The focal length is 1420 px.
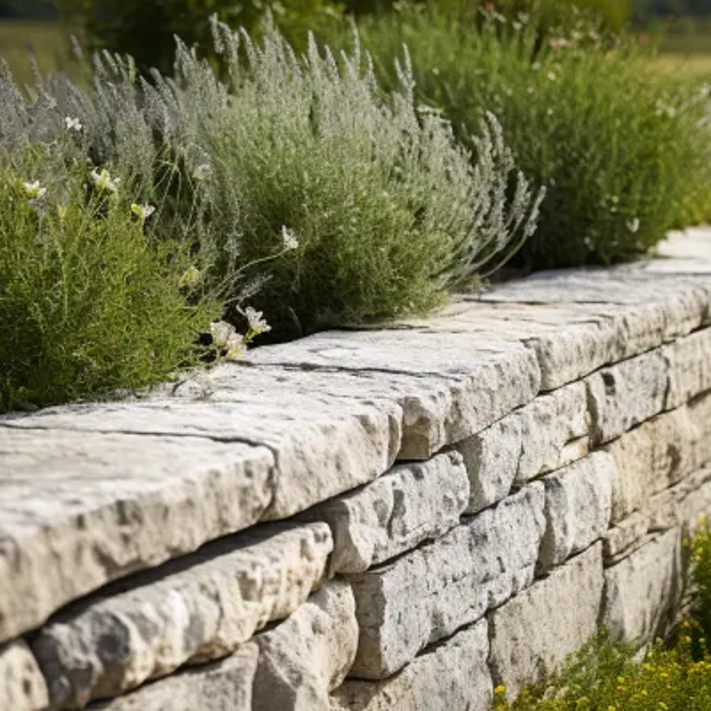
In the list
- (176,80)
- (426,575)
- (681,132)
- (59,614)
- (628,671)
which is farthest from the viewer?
(681,132)

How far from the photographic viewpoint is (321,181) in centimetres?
378

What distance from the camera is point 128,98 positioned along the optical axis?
384 centimetres

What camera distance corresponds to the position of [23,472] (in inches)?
89.3

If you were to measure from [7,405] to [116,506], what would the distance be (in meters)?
0.93

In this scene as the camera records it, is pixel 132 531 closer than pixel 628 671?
Yes

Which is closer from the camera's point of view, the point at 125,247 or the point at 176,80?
the point at 125,247

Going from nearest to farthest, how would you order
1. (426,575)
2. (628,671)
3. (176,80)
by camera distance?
1. (426,575)
2. (628,671)
3. (176,80)

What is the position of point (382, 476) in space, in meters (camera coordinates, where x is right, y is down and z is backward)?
(0.05, 0.23, -2.79)

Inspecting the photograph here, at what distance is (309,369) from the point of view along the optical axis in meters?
3.16

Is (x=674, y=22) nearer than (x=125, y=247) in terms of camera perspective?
No

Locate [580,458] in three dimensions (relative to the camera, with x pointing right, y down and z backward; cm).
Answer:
(57, 26, -364)

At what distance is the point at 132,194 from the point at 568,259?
1.89m

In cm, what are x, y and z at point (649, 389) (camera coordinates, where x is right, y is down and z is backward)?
(83, 10, -401)

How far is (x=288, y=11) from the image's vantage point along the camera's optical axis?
6.04 m

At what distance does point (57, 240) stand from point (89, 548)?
3.64 ft

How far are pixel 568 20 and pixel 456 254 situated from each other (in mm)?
2902

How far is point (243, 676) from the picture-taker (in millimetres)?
2395

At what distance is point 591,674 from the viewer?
3435 millimetres

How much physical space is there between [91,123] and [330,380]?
134 cm

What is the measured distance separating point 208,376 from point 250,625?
84 cm

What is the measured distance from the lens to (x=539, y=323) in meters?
3.72

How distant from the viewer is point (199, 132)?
405cm
